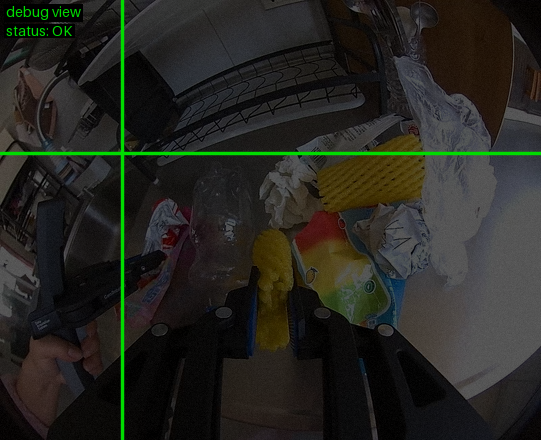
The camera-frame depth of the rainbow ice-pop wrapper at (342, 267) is 133 millimeters.
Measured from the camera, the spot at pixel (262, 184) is 218 millimeters away.
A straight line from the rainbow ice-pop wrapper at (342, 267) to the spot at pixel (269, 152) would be 181 millimeters long.
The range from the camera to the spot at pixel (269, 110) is 256 millimeters.
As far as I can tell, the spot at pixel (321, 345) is 68 millimeters from the camera.
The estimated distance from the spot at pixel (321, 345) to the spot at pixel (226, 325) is 38 millimeters.
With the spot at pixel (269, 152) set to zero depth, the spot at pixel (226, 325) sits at -182 millimeters.
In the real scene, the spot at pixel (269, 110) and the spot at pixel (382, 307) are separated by 263 millimeters, point to point.
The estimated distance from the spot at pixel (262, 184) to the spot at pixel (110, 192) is 731 millimeters.
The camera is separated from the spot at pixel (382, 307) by 116 millimeters.
